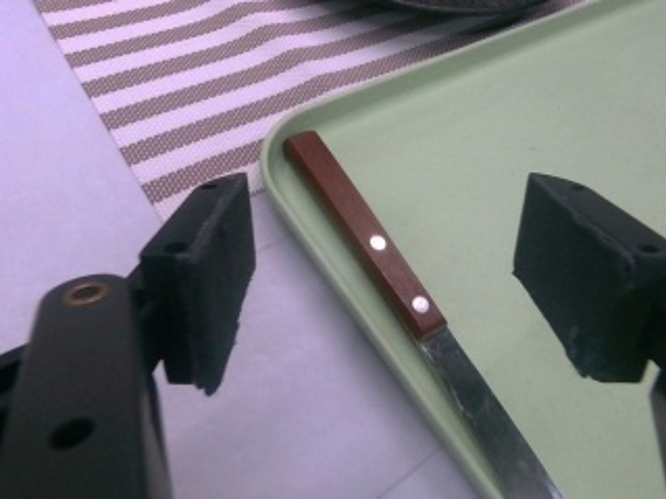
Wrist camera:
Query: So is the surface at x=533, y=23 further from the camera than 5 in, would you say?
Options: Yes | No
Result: Yes
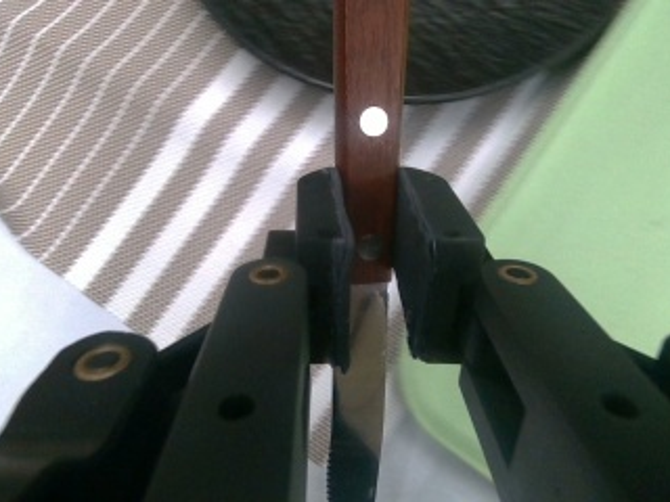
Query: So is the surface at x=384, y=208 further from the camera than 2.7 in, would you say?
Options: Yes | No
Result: Yes
